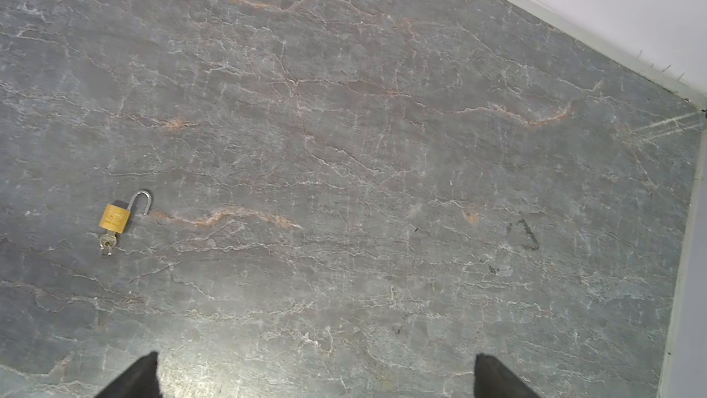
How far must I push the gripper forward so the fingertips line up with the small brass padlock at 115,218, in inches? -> About 9.6 in
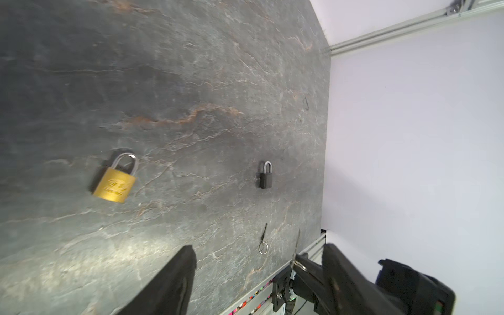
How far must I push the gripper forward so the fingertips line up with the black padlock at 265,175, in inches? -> About 9.2 in
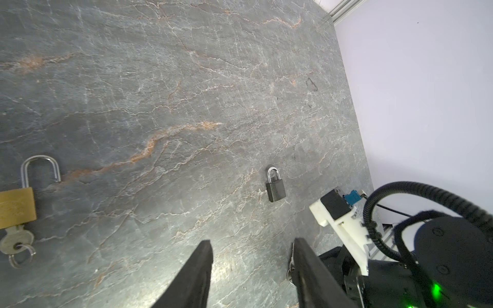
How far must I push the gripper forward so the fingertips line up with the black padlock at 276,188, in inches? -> About 6.4 in
